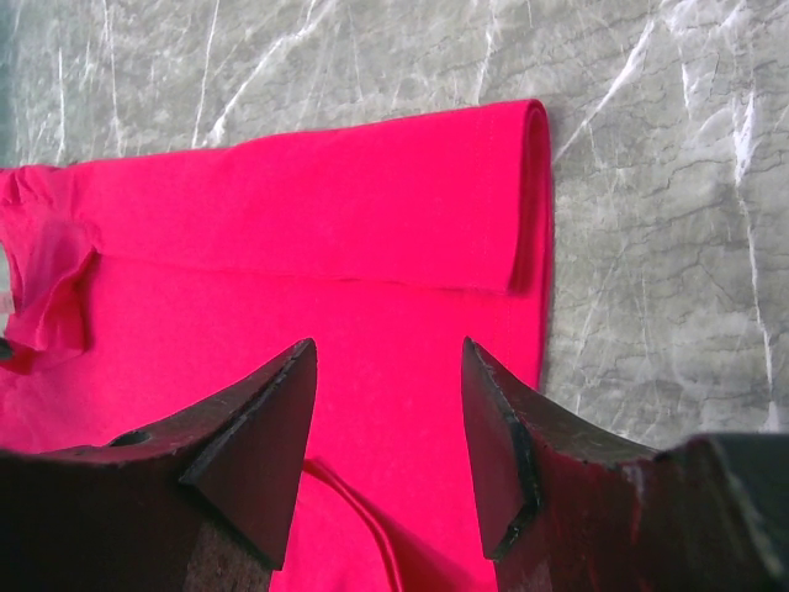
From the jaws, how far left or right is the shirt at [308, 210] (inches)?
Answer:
left 2.0 inches
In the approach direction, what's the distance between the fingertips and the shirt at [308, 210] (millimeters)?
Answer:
approx. 131 millimeters
